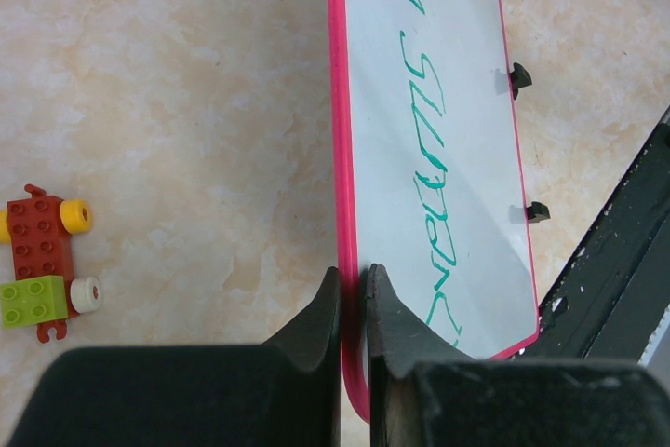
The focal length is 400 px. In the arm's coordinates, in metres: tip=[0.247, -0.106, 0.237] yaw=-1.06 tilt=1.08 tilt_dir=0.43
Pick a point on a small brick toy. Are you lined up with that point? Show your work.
Small brick toy: pixel (47, 297)
Going straight down, the gripper lands at: (317, 295)
Offset right in the picture ≈ -0.194 m
Offset up in the picture ≈ -0.007 m
Picture right, in the arm's axes = (cos(yaw), sin(yaw)) = (cos(-1.06), sin(-1.06)) = (0.489, -0.872)
Picture up, in the arm's axes = (-sin(yaw), cos(yaw)) = (0.872, 0.489)
Move = offset right × picture right + offset up × picture up = -0.194 × (0.489, -0.872) + (-0.007) × (0.872, 0.489) = (-0.101, 0.166) m
Target = tip + move = (0.247, -0.106) + (-0.101, 0.166) = (0.146, 0.060) m
Distance to move = √((-0.101)² + 0.166²) = 0.194 m
Lined up (within 0.02 m)? 0.194 ≥ 0.02, so no
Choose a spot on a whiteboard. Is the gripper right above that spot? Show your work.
Whiteboard: pixel (431, 219)
Going straight down, the gripper lands at: (317, 295)
Offset right in the picture ≈ 0.043 m
Offset up in the picture ≈ 0.032 m
Picture right, in the arm's axes = (cos(yaw), sin(yaw)) = (cos(-1.06), sin(-1.06)) = (0.489, -0.872)
Picture up, in the arm's axes = (-sin(yaw), cos(yaw)) = (0.872, 0.489)
Move = offset right × picture right + offset up × picture up = 0.043 × (0.489, -0.872) + 0.032 × (0.872, 0.489) = (0.049, -0.022) m
Target = tip + move = (0.247, -0.106) + (0.049, -0.022) = (0.296, -0.128) m
Distance to move = √(0.049² + (-0.022)²) = 0.054 m
Lined up (within 0.02 m)? 0.054 ≥ 0.02, so no
